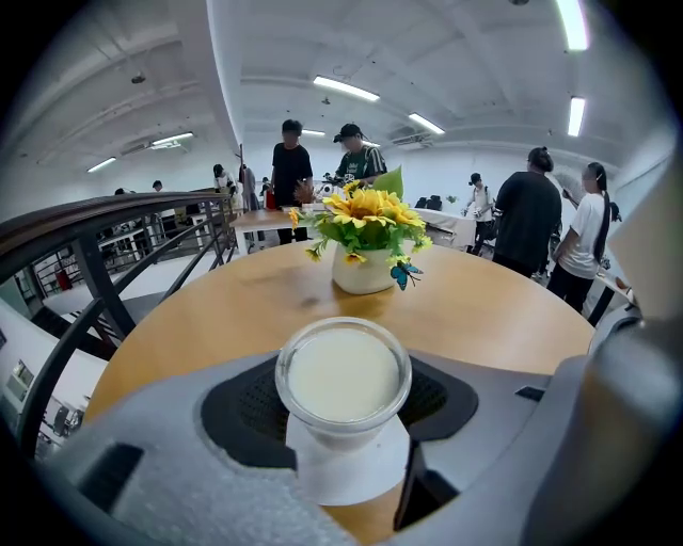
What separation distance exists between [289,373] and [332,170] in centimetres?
628.6

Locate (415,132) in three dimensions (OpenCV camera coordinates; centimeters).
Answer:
(239.5, -456.1, 404.6)

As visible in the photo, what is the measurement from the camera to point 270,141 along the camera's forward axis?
4.24 m

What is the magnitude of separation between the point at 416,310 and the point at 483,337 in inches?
4.26

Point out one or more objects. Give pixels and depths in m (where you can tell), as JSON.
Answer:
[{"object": "sunflower vase", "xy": [363, 271], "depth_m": 0.255}, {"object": "glass cup", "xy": [345, 376]}]

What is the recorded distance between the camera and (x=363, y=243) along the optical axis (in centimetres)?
24.5

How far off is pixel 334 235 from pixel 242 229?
39.43 inches

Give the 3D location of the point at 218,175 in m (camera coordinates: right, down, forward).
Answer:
(-2.458, -1.899, 2.432)

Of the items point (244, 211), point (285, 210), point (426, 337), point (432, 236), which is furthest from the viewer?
point (432, 236)

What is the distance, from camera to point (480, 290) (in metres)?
0.29

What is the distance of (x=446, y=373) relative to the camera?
2.53 inches

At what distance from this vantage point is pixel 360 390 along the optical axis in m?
0.07

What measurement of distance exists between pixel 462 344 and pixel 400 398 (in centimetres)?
16.3

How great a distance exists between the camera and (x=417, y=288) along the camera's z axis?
297 millimetres

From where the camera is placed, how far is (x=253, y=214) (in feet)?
4.29

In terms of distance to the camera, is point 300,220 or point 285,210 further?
point 285,210

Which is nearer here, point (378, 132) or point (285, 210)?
point (285, 210)

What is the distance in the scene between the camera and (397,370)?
81 mm
